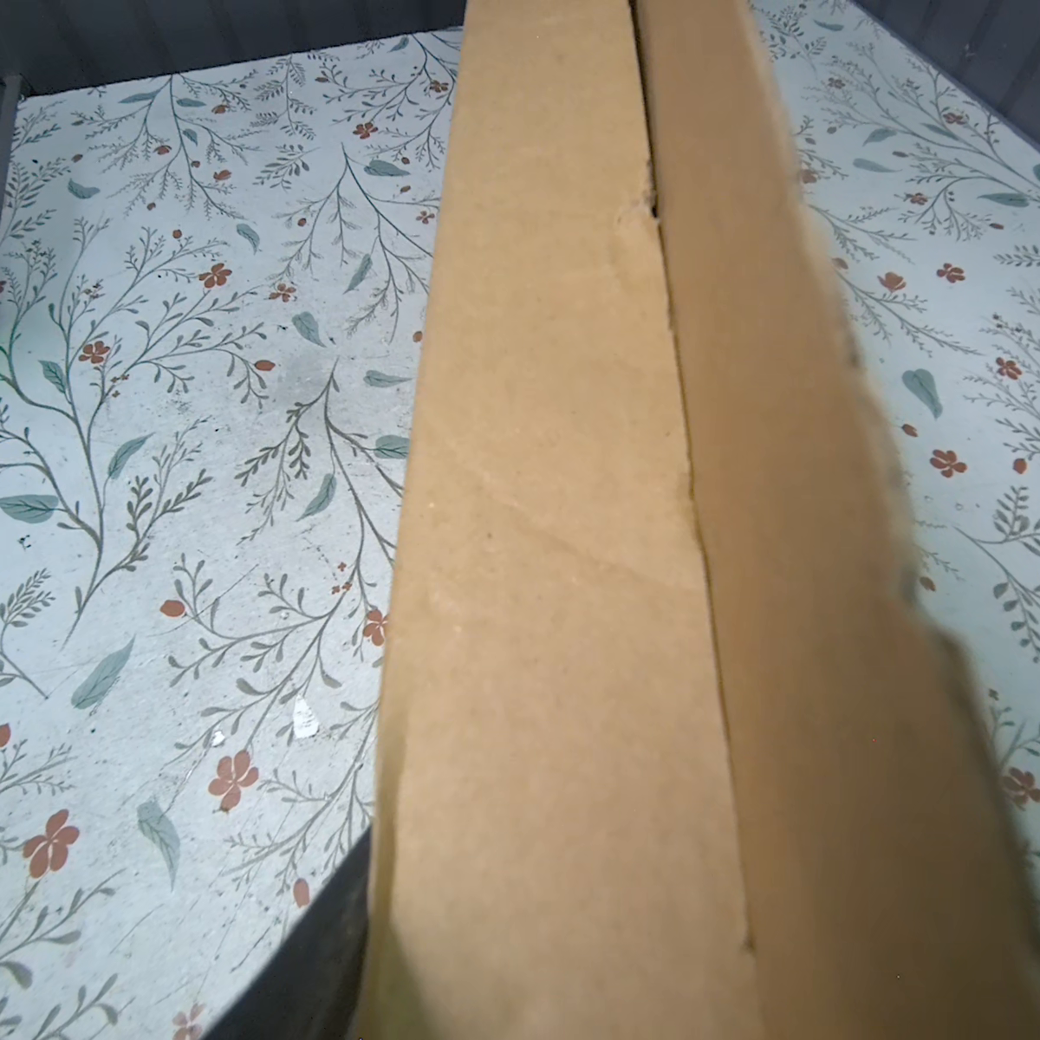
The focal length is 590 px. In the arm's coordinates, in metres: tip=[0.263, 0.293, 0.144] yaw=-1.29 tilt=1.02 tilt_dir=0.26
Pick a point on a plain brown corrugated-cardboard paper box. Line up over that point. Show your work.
Plain brown corrugated-cardboard paper box: at (693, 835)
Spot straight below the gripper: (555, 839)
Offset right in the image ≈ 0.015 m
Offset up in the image ≈ -0.001 m
Image right, in the arm's axes = (cos(yaw), sin(yaw)) = (cos(-1.29), sin(-1.29)) = (0.277, -0.961)
Image up, in the arm's axes = (-sin(yaw), cos(yaw)) = (0.961, 0.277)
Move = offset right × image right + offset up × image up = 0.015 × (0.277, -0.961) + (-0.001) × (0.961, 0.277) = (0.003, -0.015) m
New position = tip + move = (0.263, 0.293) + (0.003, -0.015) = (0.266, 0.278) m
Length of the move = √(0.003² + (-0.015)²) = 0.015 m
Lined up before moving (within 0.02 m)? 0.015 < 0.02, so yes
